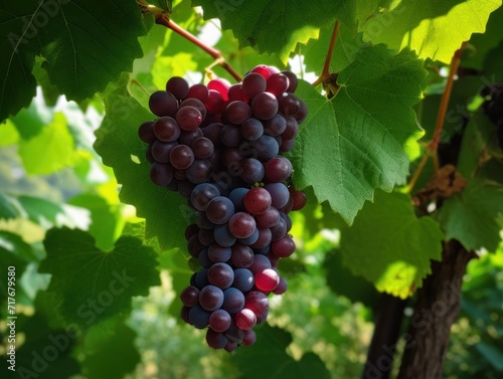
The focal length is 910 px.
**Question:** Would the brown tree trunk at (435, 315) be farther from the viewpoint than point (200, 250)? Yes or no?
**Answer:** yes

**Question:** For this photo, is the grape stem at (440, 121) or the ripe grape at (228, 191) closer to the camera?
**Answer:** I'd say the ripe grape.

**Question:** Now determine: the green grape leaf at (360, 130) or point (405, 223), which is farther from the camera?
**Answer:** Point (405, 223) is more distant.

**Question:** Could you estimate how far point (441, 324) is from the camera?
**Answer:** The camera is 0.849 m from point (441, 324).

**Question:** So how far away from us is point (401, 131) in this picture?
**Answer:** Looks like 0.647 m.

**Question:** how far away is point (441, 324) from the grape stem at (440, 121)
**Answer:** They're about 0.190 m apart.

